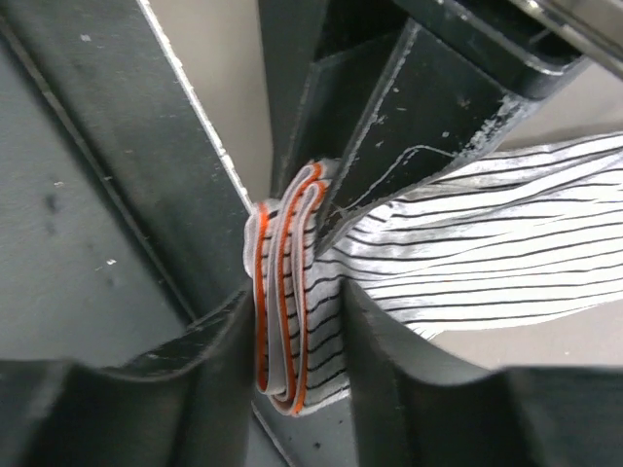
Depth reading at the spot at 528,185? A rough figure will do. 17 centimetres
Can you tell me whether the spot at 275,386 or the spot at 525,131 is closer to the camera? the spot at 275,386
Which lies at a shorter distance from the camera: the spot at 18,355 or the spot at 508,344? the spot at 18,355
